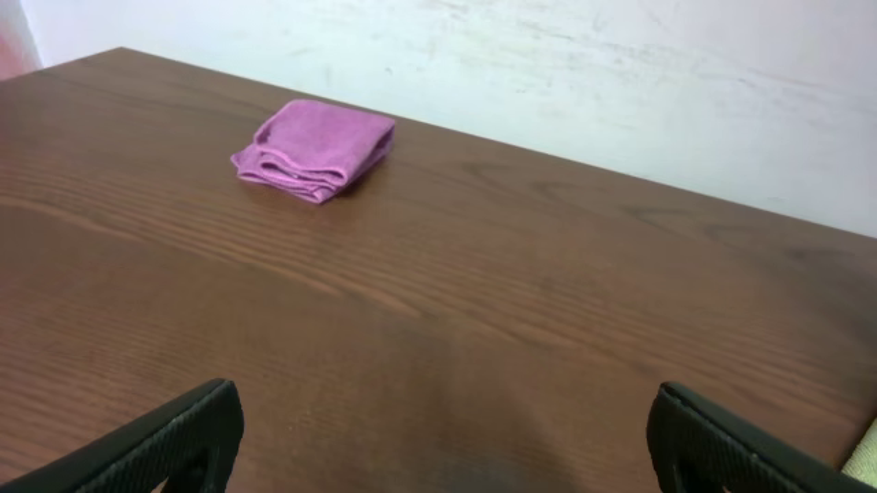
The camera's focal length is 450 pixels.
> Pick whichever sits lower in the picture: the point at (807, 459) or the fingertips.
In the picture, the point at (807, 459) appears lower than the fingertips.
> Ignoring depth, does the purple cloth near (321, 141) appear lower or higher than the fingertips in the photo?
In the photo, the purple cloth near (321, 141) appears higher than the fingertips.
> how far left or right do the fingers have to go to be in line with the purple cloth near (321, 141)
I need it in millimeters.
The lateral move that lines the hand up with the purple cloth near (321, 141) is 120 millimeters to the left.
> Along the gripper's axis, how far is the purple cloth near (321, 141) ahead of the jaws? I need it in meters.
In the gripper's forward direction, the gap from the tips to the purple cloth near (321, 141) measures 0.373 meters.
